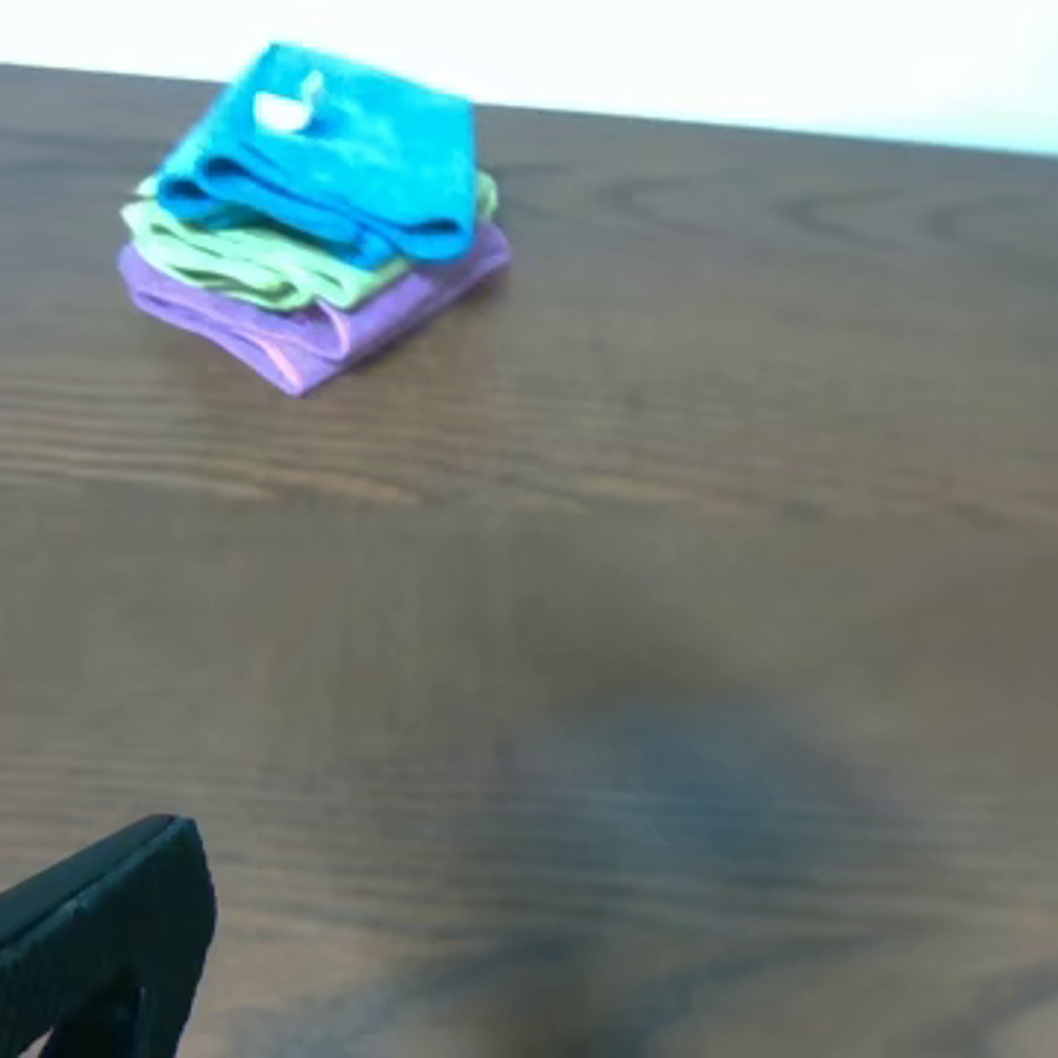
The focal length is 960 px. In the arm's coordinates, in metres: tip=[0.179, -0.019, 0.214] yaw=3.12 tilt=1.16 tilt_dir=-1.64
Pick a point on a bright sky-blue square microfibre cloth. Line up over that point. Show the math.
Bright sky-blue square microfibre cloth: pixel (345, 139)
Spot straight below the gripper: below the image
Error right in the image ≈ -0.117 m
Error up in the image ≈ 0.372 m
Image right, in the arm's axes = (cos(yaw), sin(yaw)) = (cos(3.12), sin(3.12)) = (-1.000, 0.022)
Image up, in the arm's axes = (-sin(yaw), cos(yaw)) = (-0.022, -1.000)
Move = error right × image right + error up × image up = -0.117 × (-1.000, 0.022) + 0.372 × (-0.022, -1.000) = (0.109, -0.375) m
New position = tip + move = (0.179, -0.019) + (0.109, -0.375) = (0.288, -0.394) m
Distance to move = √(0.109² + (-0.375)²) = 0.391 m
Already lined up (within 0.02 m)? 0.391 ≥ 0.02, so no
